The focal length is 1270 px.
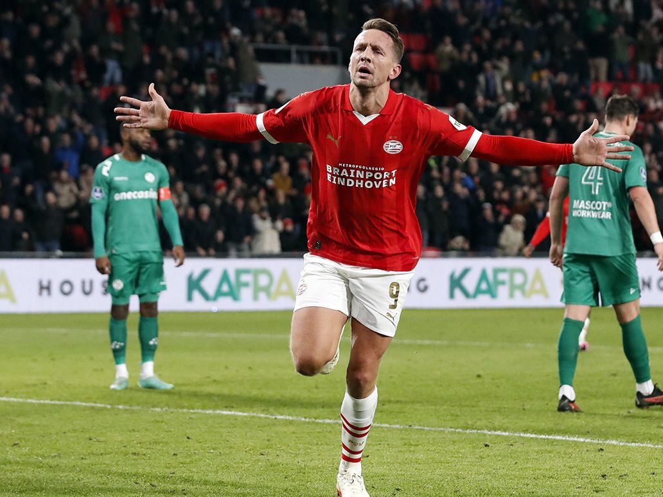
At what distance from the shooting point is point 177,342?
50.3 feet

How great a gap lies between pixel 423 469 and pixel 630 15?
27.8 meters

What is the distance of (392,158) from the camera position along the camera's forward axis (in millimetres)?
5859

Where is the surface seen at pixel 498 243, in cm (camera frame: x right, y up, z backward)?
(311, 9, -2354)

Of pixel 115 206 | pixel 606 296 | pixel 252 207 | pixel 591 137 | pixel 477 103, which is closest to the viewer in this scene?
pixel 591 137

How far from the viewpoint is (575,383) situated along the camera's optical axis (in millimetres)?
10773

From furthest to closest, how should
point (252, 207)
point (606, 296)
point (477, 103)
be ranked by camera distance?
point (477, 103)
point (252, 207)
point (606, 296)

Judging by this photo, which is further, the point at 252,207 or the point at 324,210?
the point at 252,207

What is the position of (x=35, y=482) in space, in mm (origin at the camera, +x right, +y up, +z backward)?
(-1418, -1122, -6096)

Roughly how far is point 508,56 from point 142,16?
351 inches

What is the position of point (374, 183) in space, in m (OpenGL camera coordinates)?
(0.20, 0.30, -5.88)

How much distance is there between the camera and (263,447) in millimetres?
7243

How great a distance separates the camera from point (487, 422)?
8255 mm

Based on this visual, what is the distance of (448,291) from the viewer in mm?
21824

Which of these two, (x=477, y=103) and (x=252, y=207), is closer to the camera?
(x=252, y=207)

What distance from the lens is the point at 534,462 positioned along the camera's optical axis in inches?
263

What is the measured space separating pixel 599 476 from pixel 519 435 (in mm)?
1491

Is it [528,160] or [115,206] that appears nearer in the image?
[528,160]

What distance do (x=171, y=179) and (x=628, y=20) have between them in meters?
15.5

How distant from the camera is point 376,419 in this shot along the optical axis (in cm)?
841

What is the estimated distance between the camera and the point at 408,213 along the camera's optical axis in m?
6.03

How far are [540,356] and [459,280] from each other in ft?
27.7

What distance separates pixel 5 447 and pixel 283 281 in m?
13.8
